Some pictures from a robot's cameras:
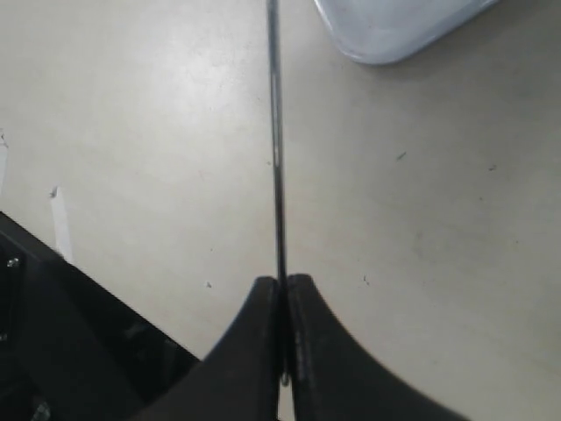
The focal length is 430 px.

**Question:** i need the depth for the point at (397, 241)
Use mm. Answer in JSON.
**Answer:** {"result_mm": 211}

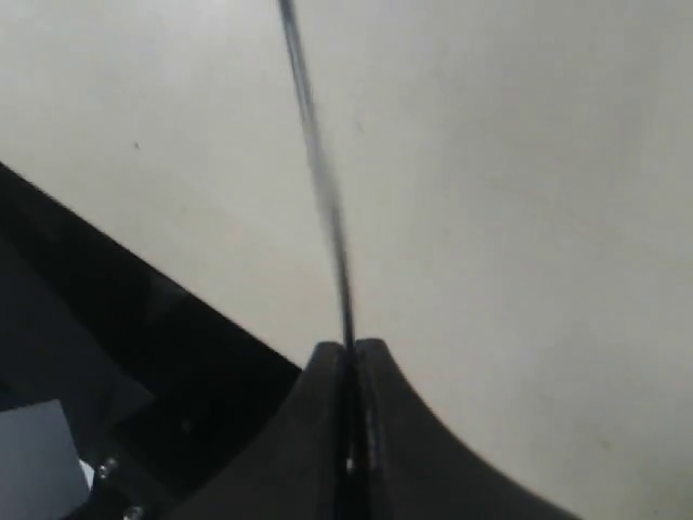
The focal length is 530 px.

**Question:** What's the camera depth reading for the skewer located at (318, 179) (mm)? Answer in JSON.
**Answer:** {"result_mm": 190}

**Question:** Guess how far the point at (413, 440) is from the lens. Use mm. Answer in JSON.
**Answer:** {"result_mm": 77}

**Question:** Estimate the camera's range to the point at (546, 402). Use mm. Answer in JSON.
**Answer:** {"result_mm": 164}

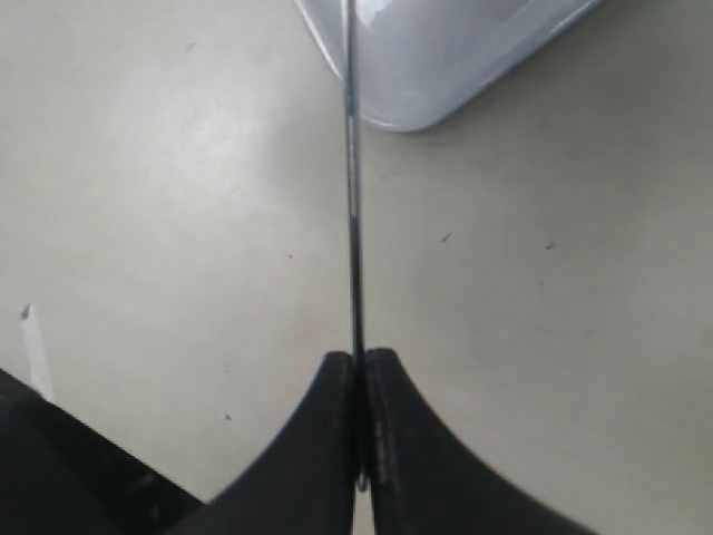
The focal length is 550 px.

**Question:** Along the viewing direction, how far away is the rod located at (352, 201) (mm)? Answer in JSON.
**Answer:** {"result_mm": 239}

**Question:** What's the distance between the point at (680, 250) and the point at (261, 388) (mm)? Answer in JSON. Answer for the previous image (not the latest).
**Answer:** {"result_mm": 165}

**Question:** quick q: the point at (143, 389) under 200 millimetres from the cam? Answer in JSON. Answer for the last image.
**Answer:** {"result": false}

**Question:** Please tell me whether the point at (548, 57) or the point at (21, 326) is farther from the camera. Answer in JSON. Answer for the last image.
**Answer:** {"result": "point at (21, 326)"}

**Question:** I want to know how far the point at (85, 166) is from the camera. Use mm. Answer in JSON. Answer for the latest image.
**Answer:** {"result_mm": 338}

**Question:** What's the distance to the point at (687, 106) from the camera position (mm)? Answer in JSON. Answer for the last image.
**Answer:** {"result_mm": 176}

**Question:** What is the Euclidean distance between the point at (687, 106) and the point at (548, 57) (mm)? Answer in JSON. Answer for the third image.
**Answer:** {"result_mm": 48}

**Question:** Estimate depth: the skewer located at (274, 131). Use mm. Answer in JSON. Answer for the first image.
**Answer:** {"result_mm": 247}

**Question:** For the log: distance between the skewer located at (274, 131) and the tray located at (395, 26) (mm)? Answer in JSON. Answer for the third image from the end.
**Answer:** {"result_mm": 83}

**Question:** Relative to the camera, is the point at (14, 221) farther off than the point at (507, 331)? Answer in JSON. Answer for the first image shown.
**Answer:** {"result": true}

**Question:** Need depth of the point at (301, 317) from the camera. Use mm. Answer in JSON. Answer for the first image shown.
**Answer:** {"result_mm": 92}

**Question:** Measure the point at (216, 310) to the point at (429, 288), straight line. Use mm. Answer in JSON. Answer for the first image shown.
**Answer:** {"result_mm": 135}

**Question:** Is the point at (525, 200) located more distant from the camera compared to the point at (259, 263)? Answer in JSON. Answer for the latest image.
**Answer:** {"result": false}

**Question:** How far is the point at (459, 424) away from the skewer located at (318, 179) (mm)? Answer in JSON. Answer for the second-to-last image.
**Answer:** {"result_mm": 97}

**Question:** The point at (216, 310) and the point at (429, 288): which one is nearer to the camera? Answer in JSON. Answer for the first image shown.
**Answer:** {"result": "point at (429, 288)"}

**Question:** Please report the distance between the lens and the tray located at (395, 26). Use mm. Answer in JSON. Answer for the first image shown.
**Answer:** {"result_mm": 207}

